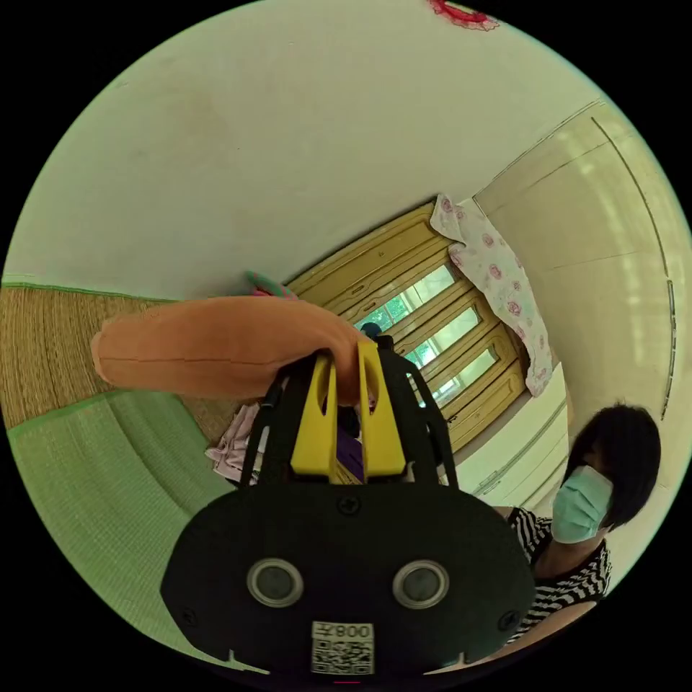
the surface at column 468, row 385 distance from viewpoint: 1.48 m
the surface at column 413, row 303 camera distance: 1.38 m
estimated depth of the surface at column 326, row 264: 1.34 m
